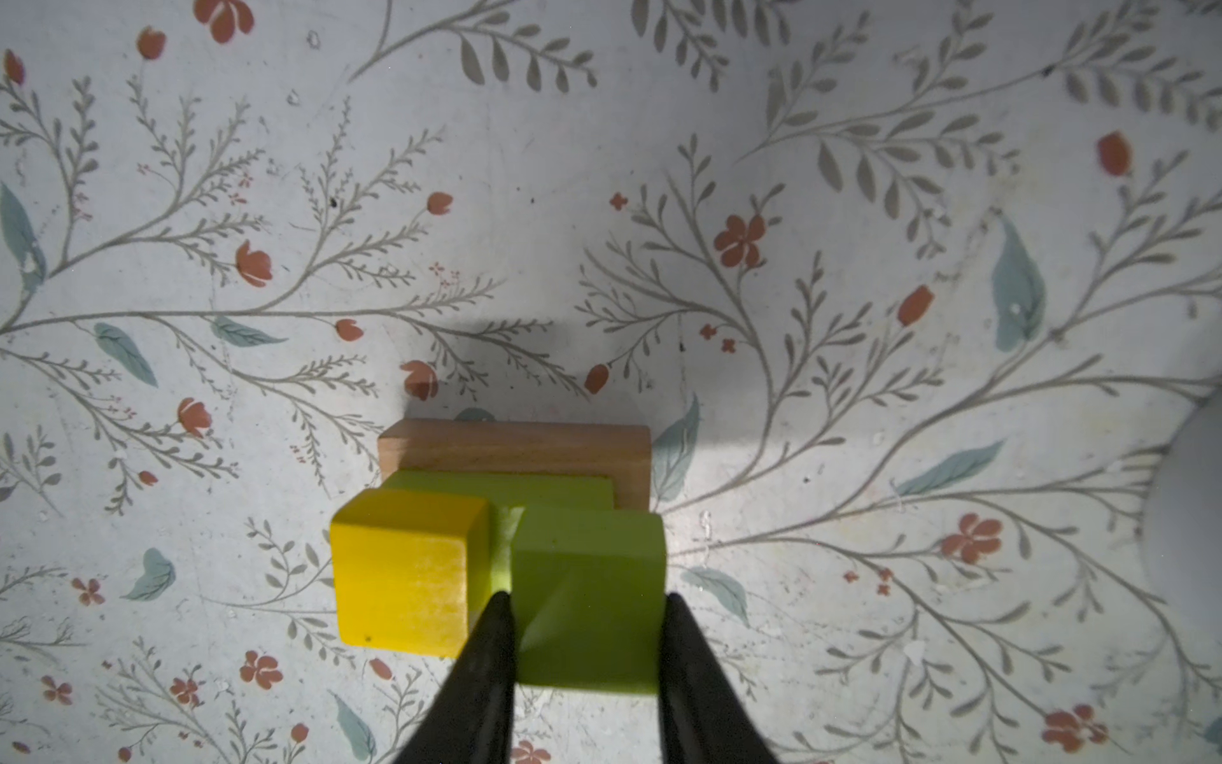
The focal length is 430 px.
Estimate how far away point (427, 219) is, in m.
0.116
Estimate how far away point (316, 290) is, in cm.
12.4
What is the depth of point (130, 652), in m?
0.164
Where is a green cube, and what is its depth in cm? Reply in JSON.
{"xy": [587, 558], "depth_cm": 8.1}
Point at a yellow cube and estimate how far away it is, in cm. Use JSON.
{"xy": [409, 539], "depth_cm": 8.8}
